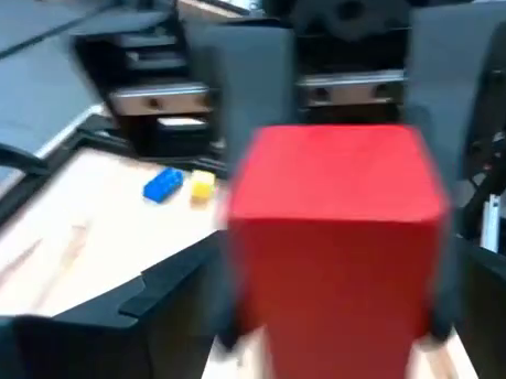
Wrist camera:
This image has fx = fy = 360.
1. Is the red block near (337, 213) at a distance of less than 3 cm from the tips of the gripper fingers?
no
